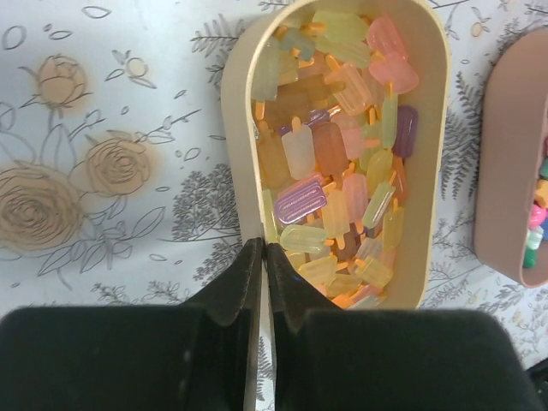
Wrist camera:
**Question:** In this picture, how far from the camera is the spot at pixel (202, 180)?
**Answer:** 17.0 cm

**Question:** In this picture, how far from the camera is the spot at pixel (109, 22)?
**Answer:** 13.2 cm

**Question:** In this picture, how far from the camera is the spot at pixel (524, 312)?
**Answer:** 37.2 cm

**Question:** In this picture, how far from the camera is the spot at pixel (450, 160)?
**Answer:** 23.8 cm

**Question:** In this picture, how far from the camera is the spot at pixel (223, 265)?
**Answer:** 19.2 cm

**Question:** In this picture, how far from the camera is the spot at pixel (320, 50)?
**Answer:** 15.5 cm

